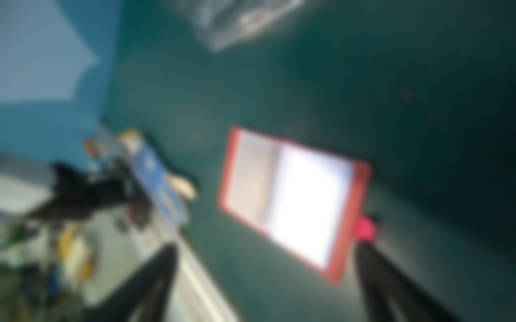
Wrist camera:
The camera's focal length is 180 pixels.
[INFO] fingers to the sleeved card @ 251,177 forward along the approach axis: 11.6cm
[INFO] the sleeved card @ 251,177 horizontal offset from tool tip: left: 1.3cm
